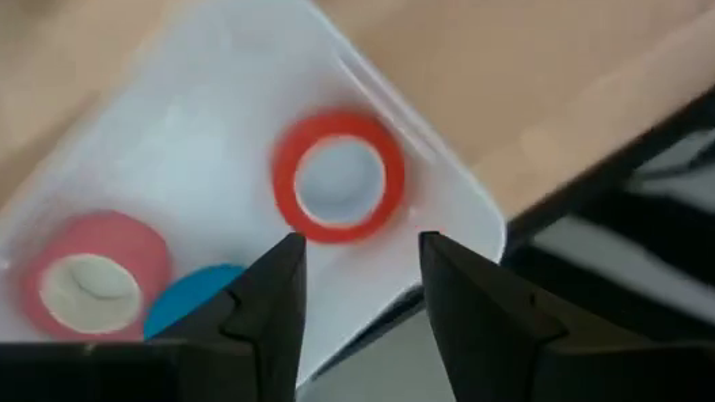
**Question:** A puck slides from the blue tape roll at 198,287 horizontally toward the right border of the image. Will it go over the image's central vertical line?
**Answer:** yes

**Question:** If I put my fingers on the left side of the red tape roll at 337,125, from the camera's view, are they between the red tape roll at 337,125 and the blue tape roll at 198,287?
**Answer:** yes

